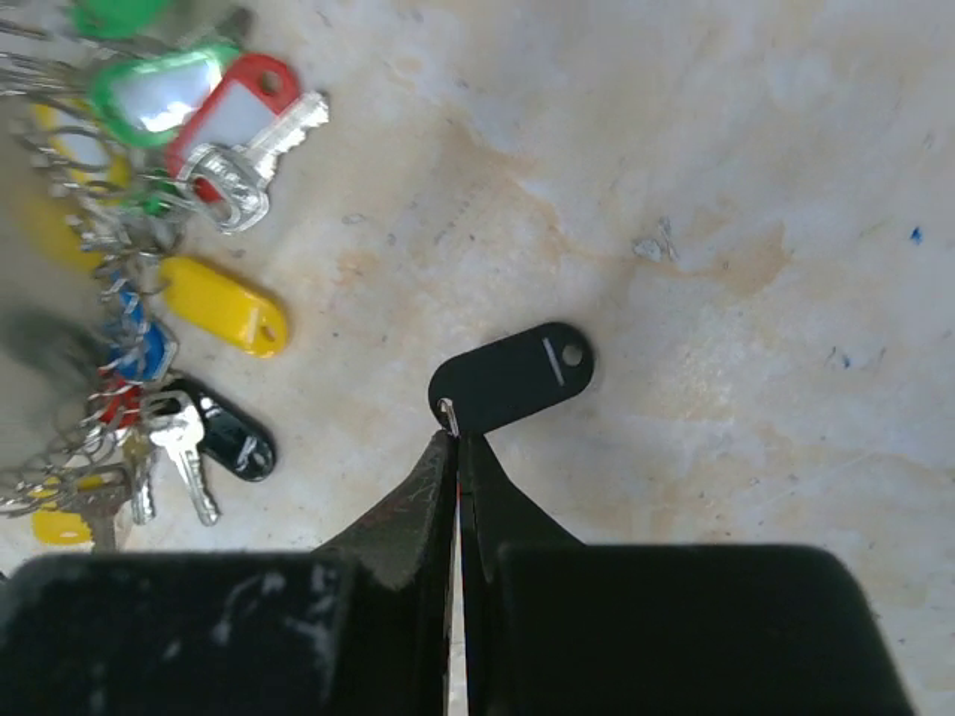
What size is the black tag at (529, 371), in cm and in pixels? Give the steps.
Actual size: about 4.7 cm
Edge pixels: (432, 410), (592, 346)
Apparent size = sqrt((592 - 432)^2 + (410 - 346)^2) = 172 px
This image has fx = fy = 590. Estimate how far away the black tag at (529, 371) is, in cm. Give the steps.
Depth = focal length * actual size / apparent size = 590 * 4.7 / 172 = 16.1 cm
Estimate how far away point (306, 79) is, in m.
0.17
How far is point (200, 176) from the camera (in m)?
0.18
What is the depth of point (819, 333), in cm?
15.2
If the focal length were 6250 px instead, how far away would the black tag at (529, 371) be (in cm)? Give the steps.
Depth = focal length * actual size / apparent size = 6250 * 4.7 / 172 = 170.8 cm
